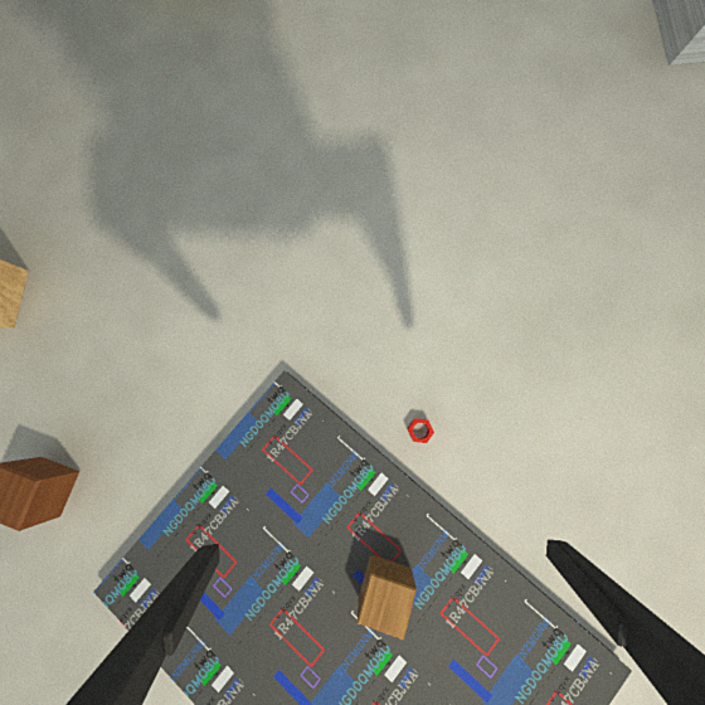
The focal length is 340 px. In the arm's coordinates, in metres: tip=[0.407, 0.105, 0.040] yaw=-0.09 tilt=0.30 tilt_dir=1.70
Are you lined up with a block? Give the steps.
Block: at (387, 597)
Where the gripper would land: (377, 478)
Gap right in the picture ≈ 0.002 m
Gap up in the picture ≈ -0.048 m
Picture right, in the arm's axes = (cos(yaw), sin(yaw)) = (cos(-0.09), sin(-0.09)) = (0.996, -0.090)
Picture up, in the arm's axes = (-sin(yaw), cos(yaw)) = (0.090, 0.996)
Move = gap right * picture right + gap up * picture up = 0.002 * (0.996, -0.090) + (-0.048) * (0.090, 0.996) = (-0.002, -0.048) m
Goal = tip + move = (0.407, 0.105) + (-0.002, -0.048) = (0.405, 0.057) m
Distance to move = sqrt((-0.002)^2 + (-0.048)^2) = 0.048 m
Lined up (within 0.02 m)? 0.048 >= 0.02, so no
